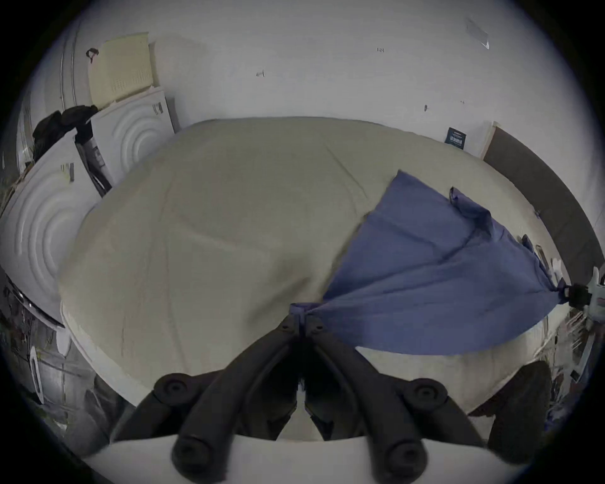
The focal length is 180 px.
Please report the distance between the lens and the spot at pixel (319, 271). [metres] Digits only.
0.217

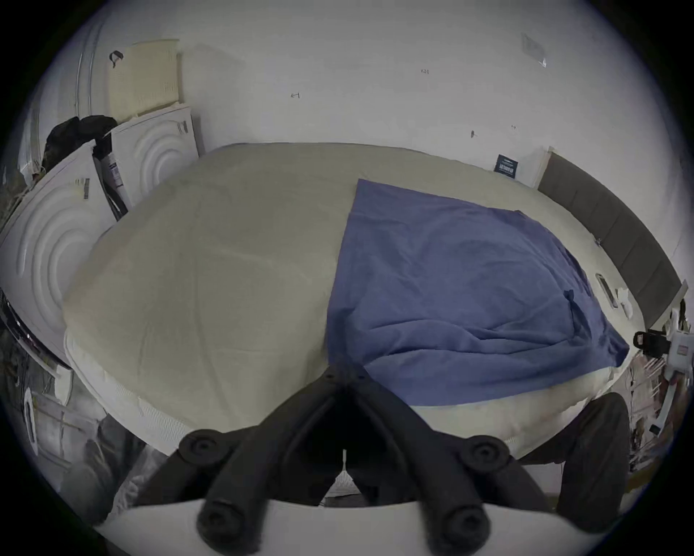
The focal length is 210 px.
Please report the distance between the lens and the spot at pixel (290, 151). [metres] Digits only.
0.702

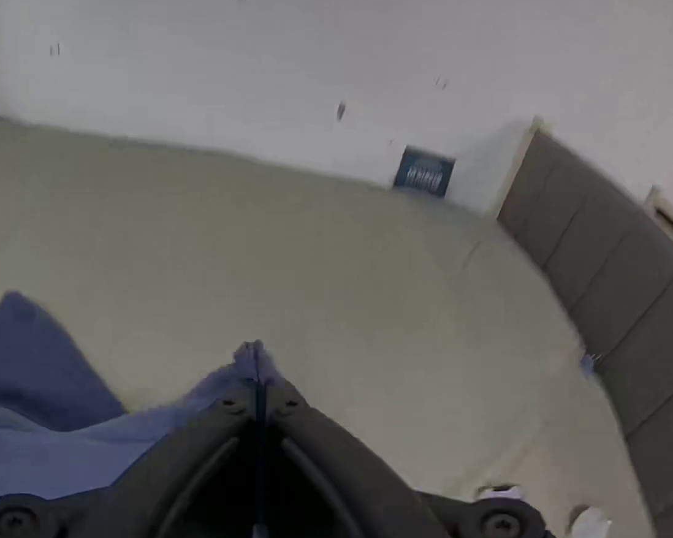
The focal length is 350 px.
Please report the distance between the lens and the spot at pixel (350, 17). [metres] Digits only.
0.783

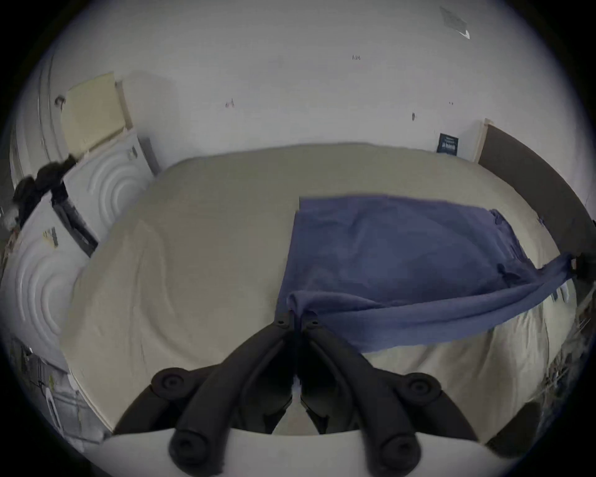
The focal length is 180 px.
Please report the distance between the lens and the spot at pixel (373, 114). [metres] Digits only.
0.709

